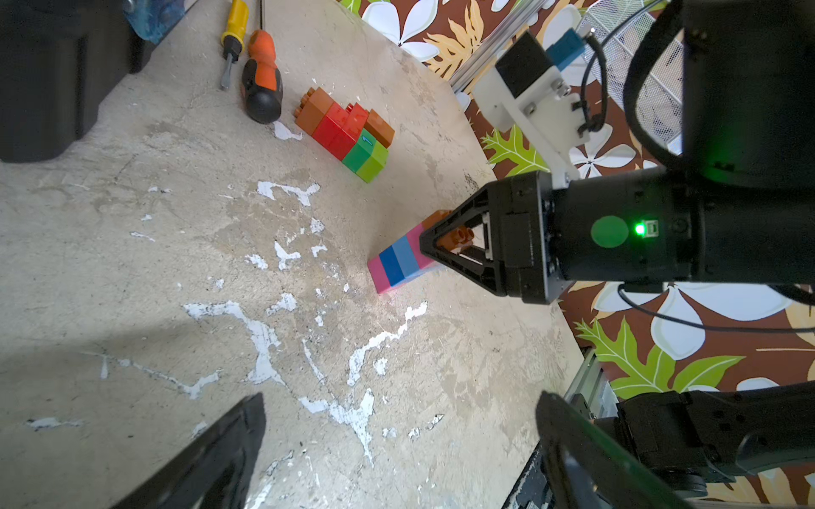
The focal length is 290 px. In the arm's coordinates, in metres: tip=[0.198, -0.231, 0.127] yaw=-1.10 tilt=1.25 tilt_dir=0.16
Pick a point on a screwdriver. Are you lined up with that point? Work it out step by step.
Screwdriver: pixel (233, 34)
Spot straight below the gripper: (265, 444)
Offset right in the picture ≈ -0.125 m
Offset up in the picture ≈ 0.290 m
Picture right, in the arm's axes = (cos(yaw), sin(yaw)) = (cos(-1.10), sin(-1.10)) = (0.454, -0.891)
Picture up, in the arm's axes = (-sin(yaw), cos(yaw)) = (0.891, 0.454)
Move = offset right × picture right + offset up × picture up = -0.125 × (0.454, -0.891) + 0.290 × (0.891, 0.454) = (0.202, 0.243) m
Goal = tip + move = (0.198, -0.231) + (0.202, 0.243) = (0.400, 0.012) m
Distance to move = √(0.202² + 0.243²) = 0.316 m
Lined up (within 0.02 m)? 0.316 ≥ 0.02, so no
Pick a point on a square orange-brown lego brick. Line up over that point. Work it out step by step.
Square orange-brown lego brick: pixel (377, 126)
Spot straight below the gripper: (265, 444)
Offset right in the picture ≈ 0.030 m
Offset up in the picture ≈ 0.302 m
Picture right, in the arm's axes = (cos(yaw), sin(yaw)) = (cos(-1.10), sin(-1.10)) = (0.454, -0.891)
Picture up, in the arm's axes = (-sin(yaw), cos(yaw)) = (0.891, 0.454)
Move = offset right × picture right + offset up × picture up = 0.030 × (0.454, -0.891) + 0.302 × (0.891, 0.454) = (0.283, 0.110) m
Goal = tip + move = (0.198, -0.231) + (0.283, 0.110) = (0.481, -0.121) m
Distance to move = √(0.283² + 0.110²) = 0.304 m
Lined up before moving (within 0.02 m)? 0.304 ≥ 0.02, so no
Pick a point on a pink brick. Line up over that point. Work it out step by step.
Pink brick: pixel (375, 264)
Spot straight below the gripper: (265, 444)
Offset right in the picture ≈ 0.057 m
Offset up in the picture ≈ 0.139 m
Picture right, in the arm's axes = (cos(yaw), sin(yaw)) = (cos(-1.10), sin(-1.10)) = (0.454, -0.891)
Picture up, in the arm's axes = (-sin(yaw), cos(yaw)) = (0.891, 0.454)
Move = offset right × picture right + offset up × picture up = 0.057 × (0.454, -0.891) + 0.139 × (0.891, 0.454) = (0.150, 0.012) m
Goal = tip + move = (0.198, -0.231) + (0.150, 0.012) = (0.348, -0.219) m
Distance to move = √(0.150² + 0.012²) = 0.150 m
Lined up before moving (within 0.02 m)? 0.150 ≥ 0.02, so no
